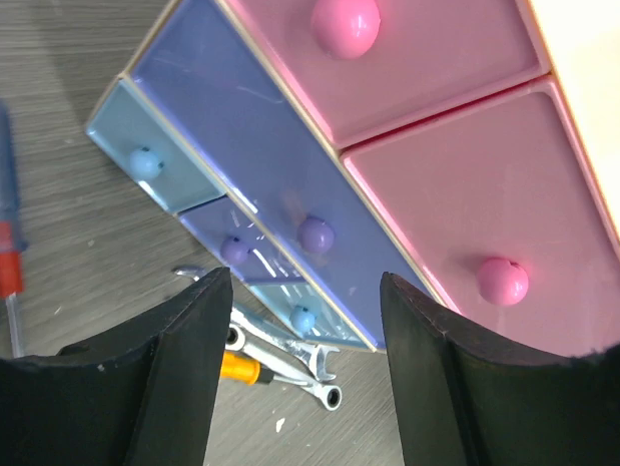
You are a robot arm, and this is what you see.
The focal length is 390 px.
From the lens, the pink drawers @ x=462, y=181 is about 13.5 centimetres away.
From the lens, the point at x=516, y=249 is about 14.6 centimetres away.
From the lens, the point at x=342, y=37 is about 10.6 centimetres away.
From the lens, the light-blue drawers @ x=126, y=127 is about 21.5 centimetres away.
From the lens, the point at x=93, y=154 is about 24.6 centimetres away.
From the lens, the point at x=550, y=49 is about 9.6 centimetres away.
